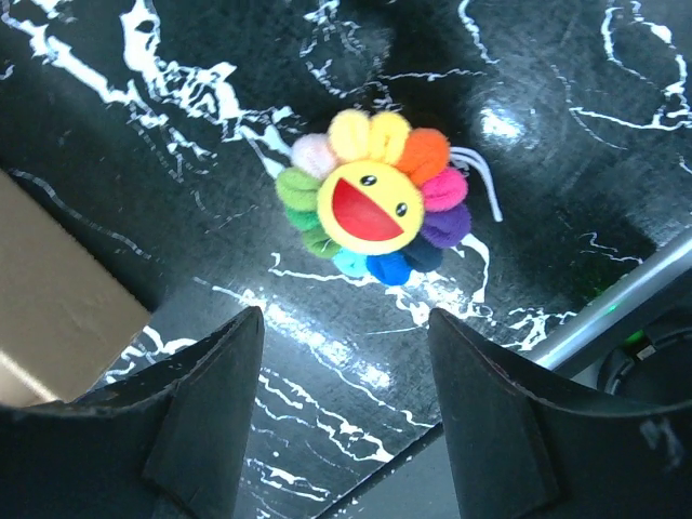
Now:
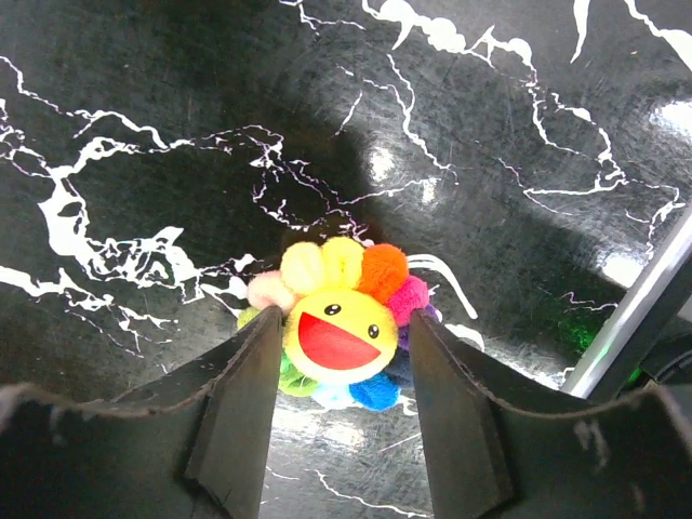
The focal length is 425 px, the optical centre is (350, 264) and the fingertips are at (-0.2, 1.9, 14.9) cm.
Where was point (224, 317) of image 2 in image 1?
[254, 163]
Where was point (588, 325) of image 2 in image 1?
[603, 274]
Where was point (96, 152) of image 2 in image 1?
out of view
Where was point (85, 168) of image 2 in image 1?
out of view
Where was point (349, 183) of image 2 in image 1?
[393, 57]
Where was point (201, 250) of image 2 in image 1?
[247, 92]
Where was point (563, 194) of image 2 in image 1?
[614, 122]
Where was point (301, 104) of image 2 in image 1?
out of view
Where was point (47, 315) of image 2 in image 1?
[113, 121]
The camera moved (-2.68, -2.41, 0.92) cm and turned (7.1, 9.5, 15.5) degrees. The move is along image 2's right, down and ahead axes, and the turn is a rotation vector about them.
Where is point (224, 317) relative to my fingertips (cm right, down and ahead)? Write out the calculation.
Match in image 1: (254, 163)
Lens distortion: small
With the camera's turn undone = (254, 163) rotated by (-7.1, -9.5, -15.5) degrees = (162, 253)
Shift in y = 253 − 317 = -64 px
Pixels from centre = 253 − 264 = -11 px
Depth = (focal length × move down − pixels from centre × move ahead) ÷ shift = (425 × (-2.41) − (-11) × 0.92) ÷ (-64) = (-1024.25 − (-10.12)) ÷ (-64) = -1014.13 ÷ (-64) = 15.8 cm
Right of the camera = (x − centre x) × depth ÷ focal length = (224 − 350) × 15.8 ÷ 425 = -4.7 cm
Down from the camera = (y − centre y) × depth ÷ focal length = (317 − 264) × 15.8 ÷ 425 = 2.0 cm
From the fingertips = (right, down, depth) − fingertips = (-4.7, 2.0, 15.8) − (-0.2, 1.9, 14.9) = (-4.5, 0.1, 0.9) cm
Between the fingers? maybe
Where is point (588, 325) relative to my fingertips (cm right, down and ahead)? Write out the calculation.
Match in image 1: (603, 274)
Lens distortion: small
With the camera's turn undone = (603, 274) rotated by (-7.1, -9.5, -15.5) degrees = (517, 270)
Shift in x = 517 − 588 = -71 px
Pixels from centre = 517 − 350 = 167 px
Depth = (focal length × move right − pixels from centre × move ahead) ÷ shift = (425 × (-2.68) − 167 × 0.92) ÷ (-71) = (-1139 − 153.64) ÷ (-71) = -1292.64 ÷ (-71) = 18.2 cm
Right of the camera = (x − centre x) × depth ÷ focal length = (588 − 350) × 18.2 ÷ 425 = 10.2 cm
Down from the camera = (y − centre y) × depth ÷ focal length = (325 − 264) × 18.2 ÷ 425 = 2.6 cm
From the fingertips = (right, down, depth) − fingertips = (10.2, 2.6, 18.2) − (-0.2, 1.9, 14.9) = (10.4, 0.7, 3.3) cm
Between the fingers? no
